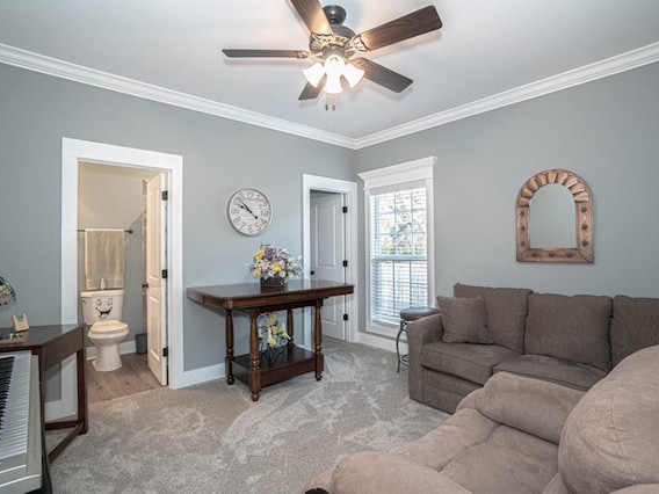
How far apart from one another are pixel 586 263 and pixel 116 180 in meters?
5.27

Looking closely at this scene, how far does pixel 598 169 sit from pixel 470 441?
8.38 feet

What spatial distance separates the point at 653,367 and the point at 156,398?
3454 mm

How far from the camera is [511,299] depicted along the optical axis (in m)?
3.01

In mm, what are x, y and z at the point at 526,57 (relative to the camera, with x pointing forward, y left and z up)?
(2753, -1519, 1463)

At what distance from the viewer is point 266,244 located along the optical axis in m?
4.10

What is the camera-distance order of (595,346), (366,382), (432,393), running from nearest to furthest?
(595,346) → (432,393) → (366,382)

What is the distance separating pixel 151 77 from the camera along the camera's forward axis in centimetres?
314

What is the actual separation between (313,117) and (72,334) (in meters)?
2.97

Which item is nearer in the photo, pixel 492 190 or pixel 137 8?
pixel 137 8

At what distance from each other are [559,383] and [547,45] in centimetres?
235

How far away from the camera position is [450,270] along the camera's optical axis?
3.92 metres

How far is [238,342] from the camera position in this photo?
3.88 metres

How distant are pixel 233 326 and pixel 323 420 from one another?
4.88ft

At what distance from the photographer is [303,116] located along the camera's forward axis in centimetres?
402

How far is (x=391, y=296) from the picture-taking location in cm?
456

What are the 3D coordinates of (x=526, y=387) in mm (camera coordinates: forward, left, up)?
(1642, -906, -649)

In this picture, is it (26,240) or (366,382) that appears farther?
(366,382)

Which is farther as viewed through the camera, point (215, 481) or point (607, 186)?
point (607, 186)

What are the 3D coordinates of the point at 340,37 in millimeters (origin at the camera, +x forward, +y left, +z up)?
(2011, -63, 1154)

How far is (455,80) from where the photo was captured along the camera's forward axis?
314cm

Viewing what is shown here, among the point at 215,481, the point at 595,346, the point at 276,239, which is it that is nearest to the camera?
the point at 215,481

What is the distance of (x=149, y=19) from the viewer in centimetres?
235
